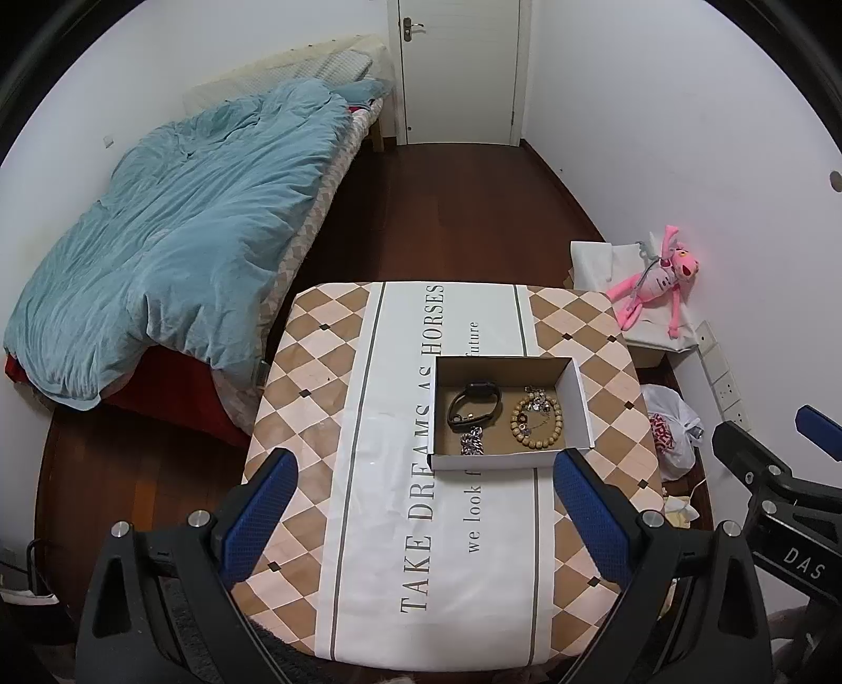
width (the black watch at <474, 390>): 3.1 inches
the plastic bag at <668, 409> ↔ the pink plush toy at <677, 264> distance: 16.2 inches
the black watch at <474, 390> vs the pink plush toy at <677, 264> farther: the pink plush toy
